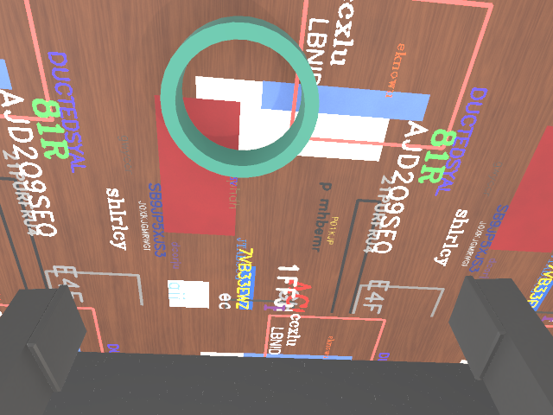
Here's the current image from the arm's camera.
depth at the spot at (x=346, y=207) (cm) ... 30.7
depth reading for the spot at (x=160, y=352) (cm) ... 39.0
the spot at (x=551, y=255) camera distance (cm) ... 33.9
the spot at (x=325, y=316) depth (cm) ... 37.0
